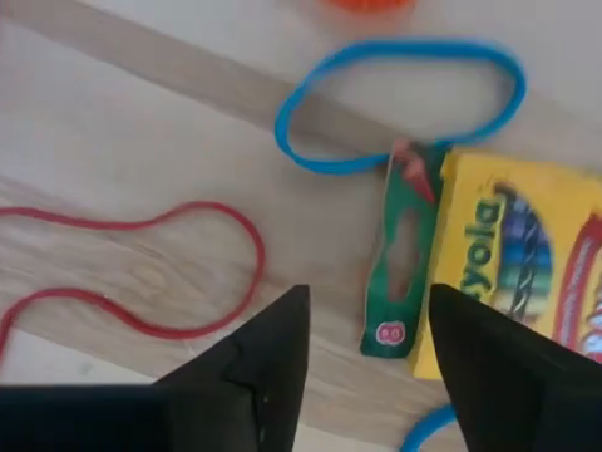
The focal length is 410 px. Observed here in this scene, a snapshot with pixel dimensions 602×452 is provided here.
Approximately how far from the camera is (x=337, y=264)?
0.133 m

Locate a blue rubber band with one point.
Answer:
(398, 102)

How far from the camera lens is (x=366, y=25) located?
123 millimetres

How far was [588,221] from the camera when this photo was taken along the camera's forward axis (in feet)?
0.380

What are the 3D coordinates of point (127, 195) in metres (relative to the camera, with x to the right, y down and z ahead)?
(-0.054, -0.010, 0.133)

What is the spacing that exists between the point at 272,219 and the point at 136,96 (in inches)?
2.20

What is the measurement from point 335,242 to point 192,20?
0.081 m

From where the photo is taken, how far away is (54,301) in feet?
0.453

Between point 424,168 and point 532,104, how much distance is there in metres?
0.042

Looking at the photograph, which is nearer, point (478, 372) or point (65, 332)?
point (478, 372)

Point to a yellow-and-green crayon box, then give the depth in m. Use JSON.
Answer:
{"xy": [562, 276], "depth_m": 0.118}

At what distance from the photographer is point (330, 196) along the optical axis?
0.130 meters

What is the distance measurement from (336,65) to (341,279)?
6.7 cm

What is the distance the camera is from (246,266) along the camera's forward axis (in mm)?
134

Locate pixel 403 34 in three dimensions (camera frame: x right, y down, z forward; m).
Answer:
(0.032, -0.059, 0.123)

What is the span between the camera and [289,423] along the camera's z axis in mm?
80

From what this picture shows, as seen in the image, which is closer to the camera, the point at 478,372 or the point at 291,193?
the point at 478,372

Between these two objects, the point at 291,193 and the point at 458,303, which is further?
the point at 291,193

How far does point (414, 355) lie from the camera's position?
5.01 inches
